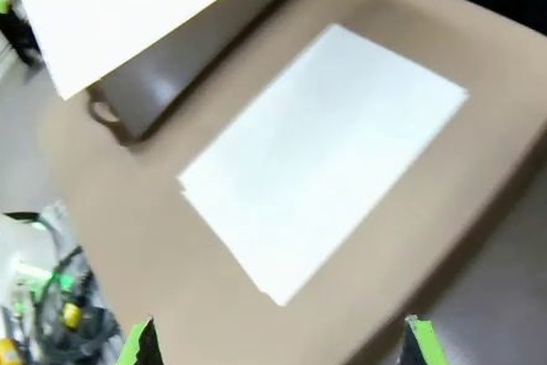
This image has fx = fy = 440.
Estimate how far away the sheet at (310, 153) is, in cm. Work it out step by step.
Actual size: about 30.1 cm
Edges: (227, 246), (399, 56)
Size in the image = sqrt((399 - 227)^2 + (246 - 56)^2) = 256 px
Depth = focal length * actual size / size in the image = 440 * 30.1 / 256 = 51.7 cm
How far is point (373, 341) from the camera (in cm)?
35.3
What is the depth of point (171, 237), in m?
0.54
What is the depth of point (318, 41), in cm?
56.6
